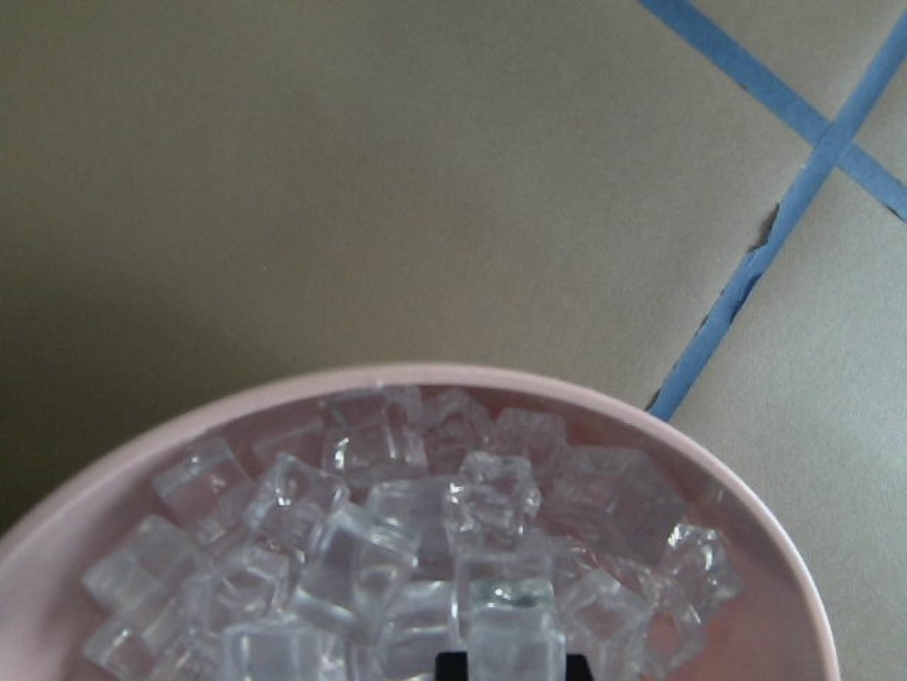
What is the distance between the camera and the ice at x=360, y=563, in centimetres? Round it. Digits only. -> 16
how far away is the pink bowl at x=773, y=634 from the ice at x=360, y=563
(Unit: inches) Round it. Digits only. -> 4
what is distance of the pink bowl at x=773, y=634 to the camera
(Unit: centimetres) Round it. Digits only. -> 16
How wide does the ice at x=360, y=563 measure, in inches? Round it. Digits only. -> 1
